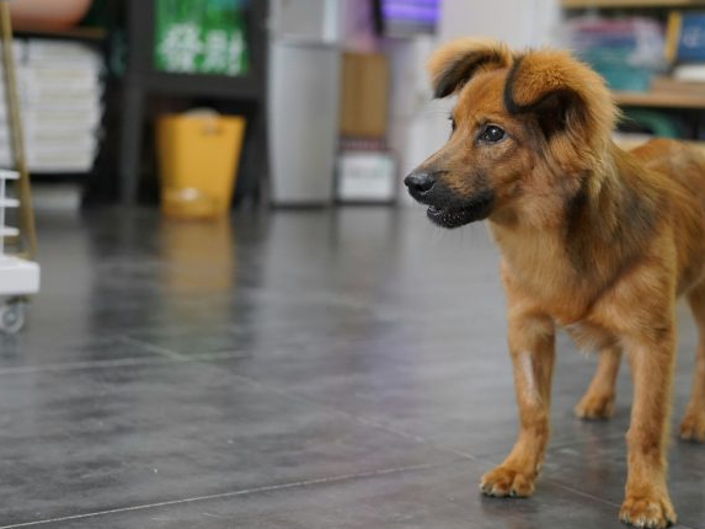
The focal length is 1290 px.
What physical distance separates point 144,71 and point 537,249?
485 centimetres

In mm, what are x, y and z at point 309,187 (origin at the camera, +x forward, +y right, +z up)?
(7263, -240, 431)

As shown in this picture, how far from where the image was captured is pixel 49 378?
9.02 feet

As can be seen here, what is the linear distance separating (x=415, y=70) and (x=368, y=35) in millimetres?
407

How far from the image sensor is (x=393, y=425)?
249 centimetres

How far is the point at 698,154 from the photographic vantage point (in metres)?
2.47

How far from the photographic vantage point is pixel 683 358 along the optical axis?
3.37 m

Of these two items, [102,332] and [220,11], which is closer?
[102,332]

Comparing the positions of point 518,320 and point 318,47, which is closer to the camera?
point 518,320

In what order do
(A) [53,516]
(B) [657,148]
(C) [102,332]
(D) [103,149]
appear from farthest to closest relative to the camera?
(D) [103,149] → (C) [102,332] → (B) [657,148] → (A) [53,516]

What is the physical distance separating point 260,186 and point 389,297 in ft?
10.0

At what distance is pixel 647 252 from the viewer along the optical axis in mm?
2009

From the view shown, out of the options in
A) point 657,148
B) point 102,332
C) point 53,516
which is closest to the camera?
point 53,516

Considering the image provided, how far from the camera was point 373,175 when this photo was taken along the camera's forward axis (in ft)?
25.6

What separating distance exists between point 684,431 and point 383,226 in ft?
13.0

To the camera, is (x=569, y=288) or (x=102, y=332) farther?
(x=102, y=332)

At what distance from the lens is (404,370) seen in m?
3.00

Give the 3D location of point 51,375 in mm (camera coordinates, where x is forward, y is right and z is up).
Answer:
(2770, -639, -237)

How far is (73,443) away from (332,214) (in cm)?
471

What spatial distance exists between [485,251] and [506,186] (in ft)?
12.5

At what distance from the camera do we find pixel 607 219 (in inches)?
77.7

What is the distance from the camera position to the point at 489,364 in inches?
123

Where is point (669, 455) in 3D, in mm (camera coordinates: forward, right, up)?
(2400, 600, -362)
